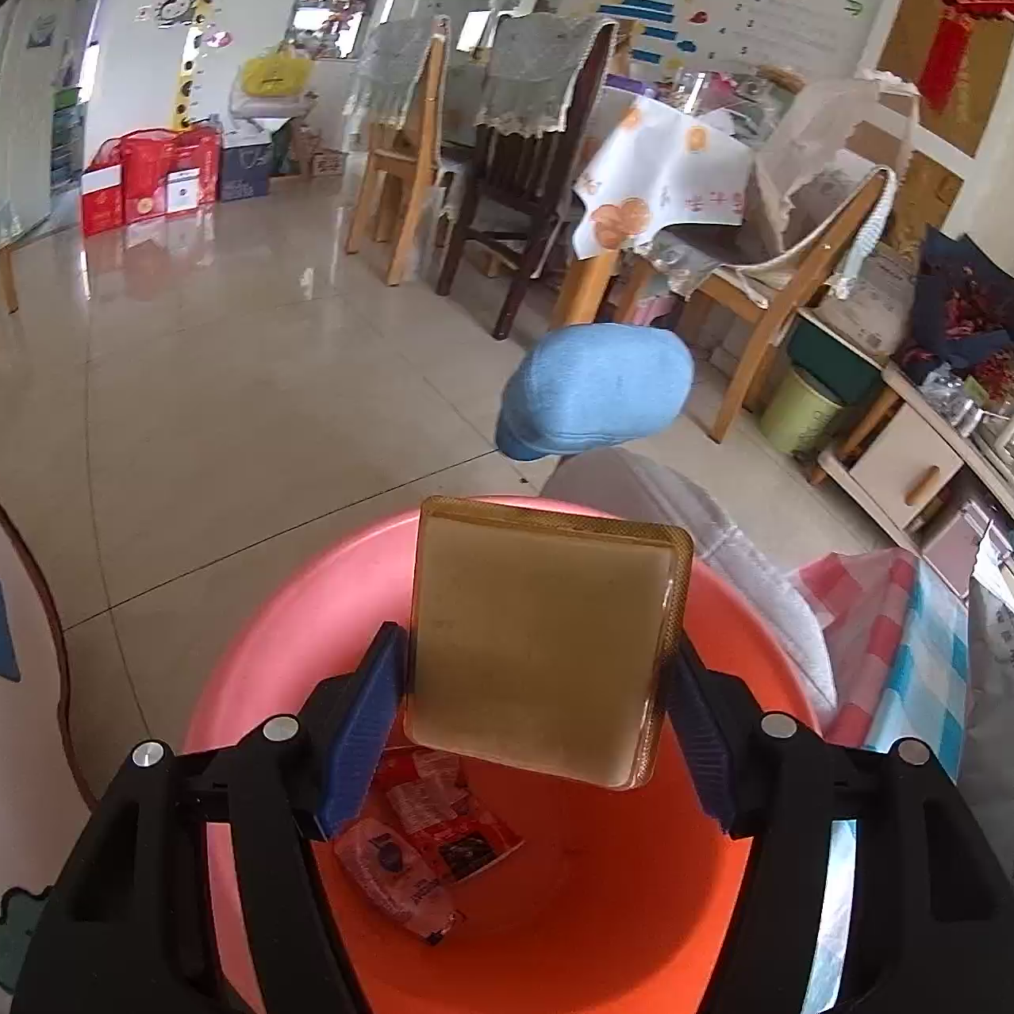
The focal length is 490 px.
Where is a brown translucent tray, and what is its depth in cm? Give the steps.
Pixel: (545, 642)
Endpoints: (409, 620), (665, 662)
Size in pixels = sqrt((665 - 409)^2 + (662 - 620)^2) = 259 px
Real size ≈ 5.6 cm
Distance from the camera = focal length * real size / size in pixels = 490 * 5.6 / 259 = 10.6 cm
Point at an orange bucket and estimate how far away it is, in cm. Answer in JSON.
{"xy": [708, 896], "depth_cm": 15.4}
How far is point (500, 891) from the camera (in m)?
0.266
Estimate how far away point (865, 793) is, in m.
0.057
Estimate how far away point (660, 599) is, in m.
0.095
